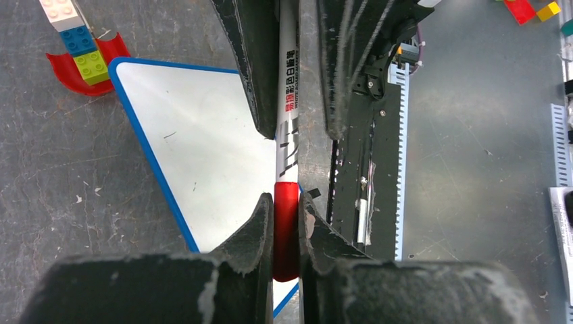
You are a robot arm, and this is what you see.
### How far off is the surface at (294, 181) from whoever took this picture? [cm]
12.9cm

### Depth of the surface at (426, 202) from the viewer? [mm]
502mm

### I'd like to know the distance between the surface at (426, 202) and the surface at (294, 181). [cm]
44.3cm

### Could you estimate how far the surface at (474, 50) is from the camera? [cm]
59.0cm

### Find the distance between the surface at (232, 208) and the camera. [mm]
314mm

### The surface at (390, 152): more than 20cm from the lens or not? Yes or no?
yes

